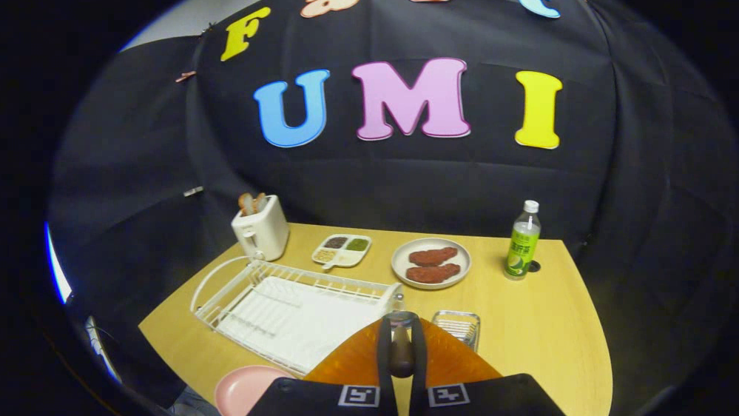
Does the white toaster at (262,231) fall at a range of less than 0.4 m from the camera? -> No.
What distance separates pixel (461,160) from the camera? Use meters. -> About 0.70 m.
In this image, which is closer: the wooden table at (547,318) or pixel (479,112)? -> The wooden table at (547,318).
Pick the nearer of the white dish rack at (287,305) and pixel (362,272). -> The white dish rack at (287,305).
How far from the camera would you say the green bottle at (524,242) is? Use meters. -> About 0.43 m.
